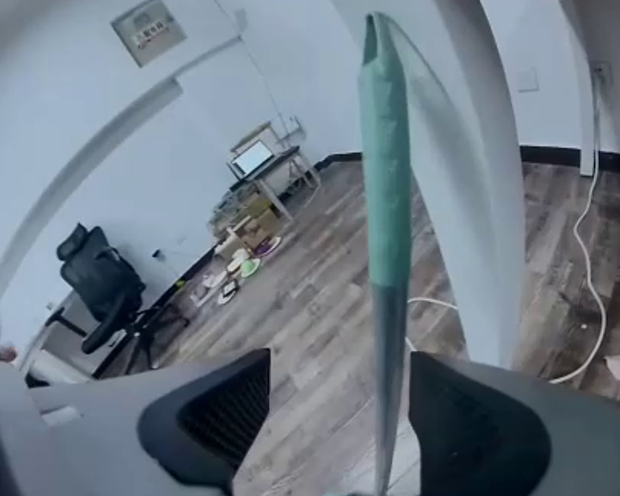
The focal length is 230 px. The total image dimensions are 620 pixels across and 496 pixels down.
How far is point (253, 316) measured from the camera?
1117 millimetres

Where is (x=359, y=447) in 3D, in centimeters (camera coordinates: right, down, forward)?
(10.9, 49.8, 46.6)

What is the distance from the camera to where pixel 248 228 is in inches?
61.31

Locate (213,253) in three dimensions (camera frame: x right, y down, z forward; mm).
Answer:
(-915, 52, 2141)

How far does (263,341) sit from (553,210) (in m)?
1.22

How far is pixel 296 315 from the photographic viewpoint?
957 millimetres

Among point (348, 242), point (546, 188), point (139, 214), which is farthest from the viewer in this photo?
point (139, 214)

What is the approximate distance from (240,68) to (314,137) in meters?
0.93

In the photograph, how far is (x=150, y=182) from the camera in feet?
5.81

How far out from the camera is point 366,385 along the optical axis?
22.78 inches

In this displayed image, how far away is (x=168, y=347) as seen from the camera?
1.41m

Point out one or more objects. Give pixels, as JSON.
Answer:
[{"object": "white table leg", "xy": [468, 164]}, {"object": "broom", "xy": [382, 207]}, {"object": "black office chair", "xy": [99, 261]}]

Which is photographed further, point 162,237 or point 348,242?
point 162,237

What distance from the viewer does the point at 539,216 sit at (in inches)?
22.13

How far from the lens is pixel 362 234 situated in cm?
108.5

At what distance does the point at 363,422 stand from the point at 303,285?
0.64 m

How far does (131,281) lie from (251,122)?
1647 millimetres

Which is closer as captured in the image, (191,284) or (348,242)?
(348,242)
